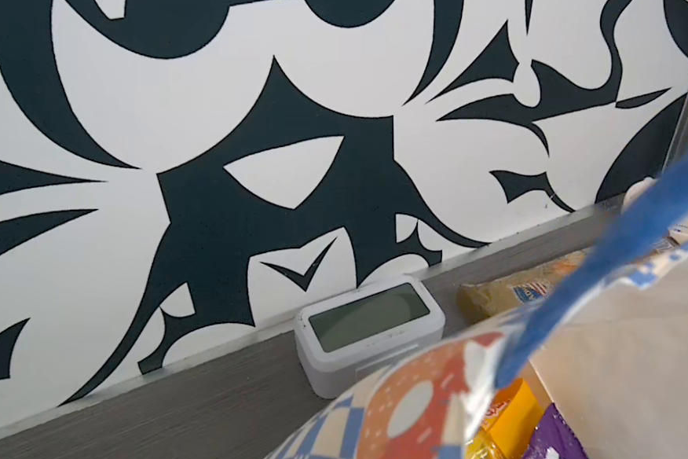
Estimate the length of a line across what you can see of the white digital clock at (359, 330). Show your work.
Physical span ≈ 14.1 cm
Endpoints: (301, 363), (428, 292)
Span in the image = √((428 - 301)² + (363 - 292)²) = 145 px
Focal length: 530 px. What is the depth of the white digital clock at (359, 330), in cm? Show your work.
Depth = focal length · physical span / span in the image = 530 · 14.1 / 145 = 51.5 cm
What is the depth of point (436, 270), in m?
0.672
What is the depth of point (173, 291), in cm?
51.9
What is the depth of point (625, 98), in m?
0.717
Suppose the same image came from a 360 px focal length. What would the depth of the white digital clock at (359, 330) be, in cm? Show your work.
Depth = focal length · physical span / span in the image = 360 · 14.1 / 145 = 35.0 cm
